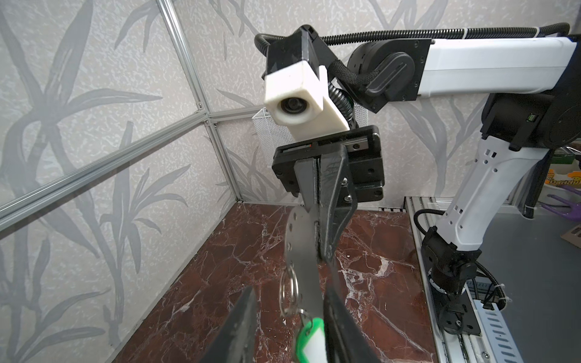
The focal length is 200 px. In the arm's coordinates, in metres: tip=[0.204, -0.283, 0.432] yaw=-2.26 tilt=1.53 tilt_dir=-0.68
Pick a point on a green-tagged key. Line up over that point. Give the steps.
Green-tagged key: pixel (311, 349)
Going straight down, the gripper lands at: (298, 331)
Error right in the image ≈ 0.005 m
Error up in the image ≈ -0.005 m
Image right, in the arm's axes = (cos(yaw), sin(yaw)) = (cos(-2.26), sin(-2.26)) = (-0.636, -0.772)
Image up, in the arm's axes = (-sin(yaw), cos(yaw)) = (0.772, -0.636)
Move = error right * image right + error up * image up = 0.005 * (-0.636, -0.772) + (-0.005) * (0.772, -0.636) = (-0.007, -0.001) m
Goal = tip + move = (0.204, -0.283) + (-0.007, -0.001) = (0.197, -0.284) m
Length of the move = sqrt((-0.007)^2 + (-0.001)^2) = 0.007 m
Lined up before the move (within 0.02 m)? 0.007 < 0.02, so yes
